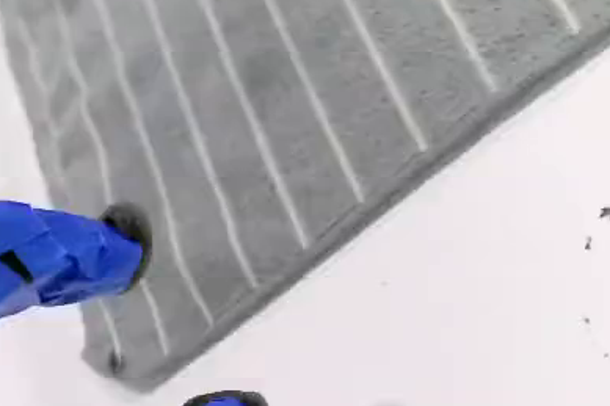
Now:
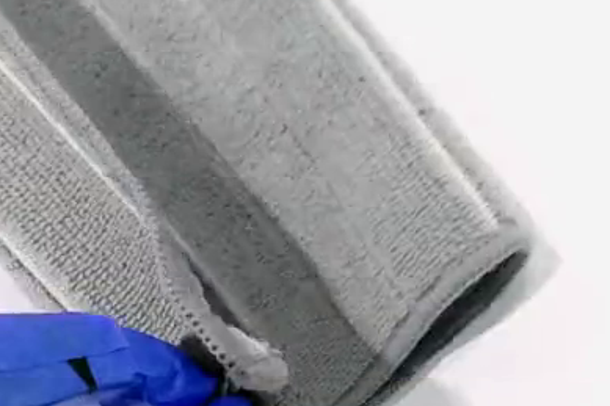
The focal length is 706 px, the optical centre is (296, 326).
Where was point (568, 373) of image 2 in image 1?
[277, 343]
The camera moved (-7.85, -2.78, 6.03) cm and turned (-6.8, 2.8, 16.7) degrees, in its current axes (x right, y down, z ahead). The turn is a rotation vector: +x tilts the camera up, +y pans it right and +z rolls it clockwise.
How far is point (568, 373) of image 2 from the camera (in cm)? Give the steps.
In image 1: (277, 343)
Lens distortion: small
With the camera's turn undone = (277, 343) rotated by (6.8, -2.8, -16.7) degrees = (236, 270)
Shift in x = 236 - 568 = -332 px
Pixels from centre = 236 - 296 = -60 px
Depth = (focal length · move right - pixels from centre · move ahead) / shift = (706 · (-7.85) - (-60) · 6.03) / (-332) = (-5542.1 - (-361.8)) / (-332) = -5180.3 / (-332) = 15.6 cm
